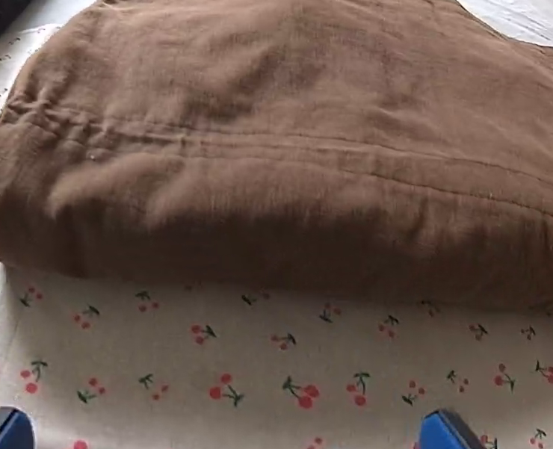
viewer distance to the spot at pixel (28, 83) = 22.4 centimeters
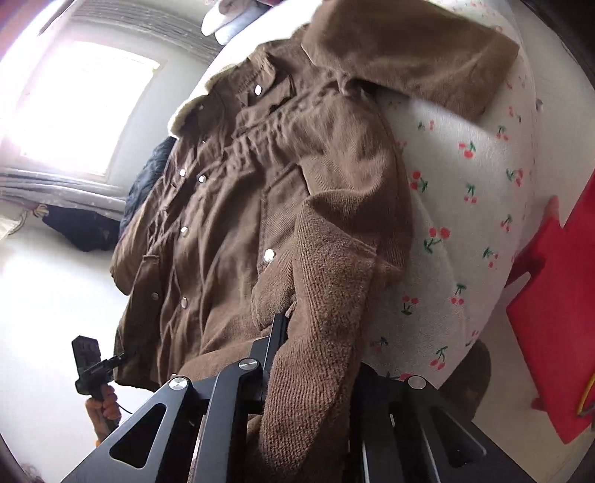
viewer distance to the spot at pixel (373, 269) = 9.4 centimeters
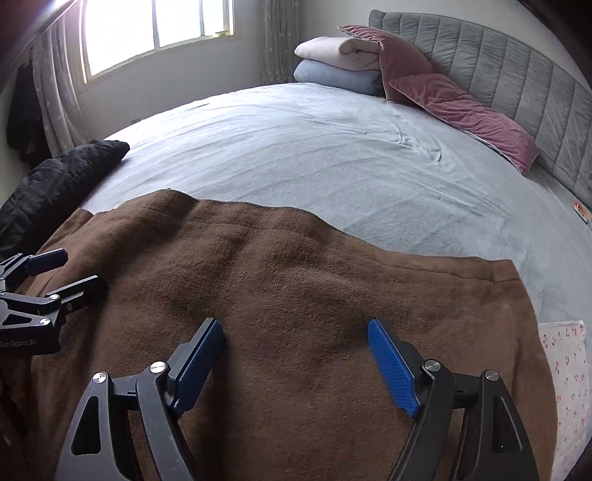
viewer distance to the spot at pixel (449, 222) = 23.9 centimeters
